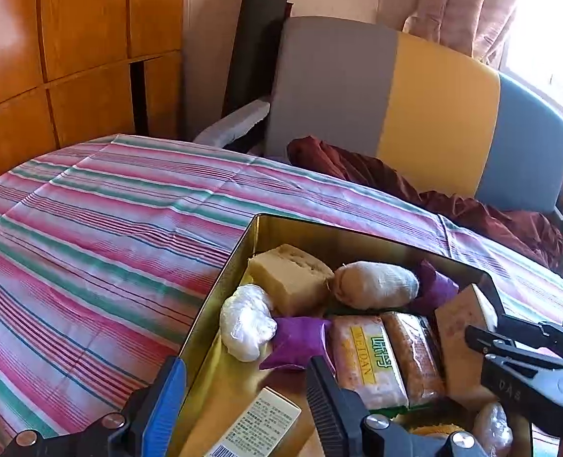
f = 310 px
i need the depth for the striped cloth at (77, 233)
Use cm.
32.6 centimeters
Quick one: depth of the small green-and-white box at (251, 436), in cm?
14.2 centimeters
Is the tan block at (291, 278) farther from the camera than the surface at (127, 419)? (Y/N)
Y
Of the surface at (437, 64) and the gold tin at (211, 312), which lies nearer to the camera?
The gold tin at (211, 312)
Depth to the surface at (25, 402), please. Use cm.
14.5 centimeters
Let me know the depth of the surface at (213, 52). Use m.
1.144 meters
